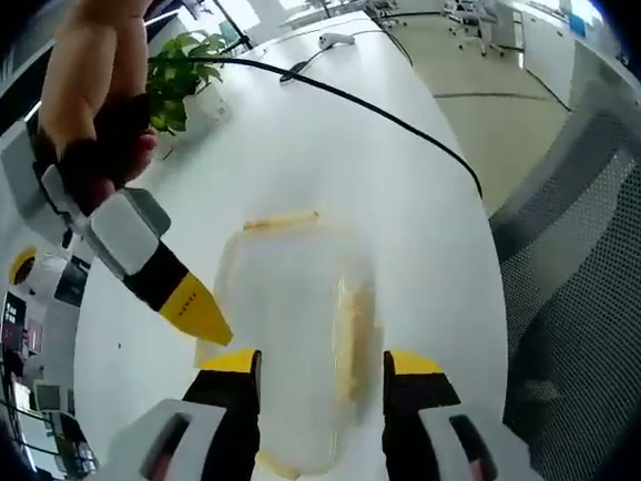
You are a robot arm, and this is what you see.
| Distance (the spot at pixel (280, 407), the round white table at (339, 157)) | 28.9 cm |
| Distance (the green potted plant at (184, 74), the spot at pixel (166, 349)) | 57.9 cm |
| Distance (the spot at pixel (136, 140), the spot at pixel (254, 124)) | 39.1 cm |
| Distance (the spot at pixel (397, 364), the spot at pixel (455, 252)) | 13.4 cm |
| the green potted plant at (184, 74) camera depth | 38.8 cm |
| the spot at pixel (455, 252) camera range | 18.2 cm |
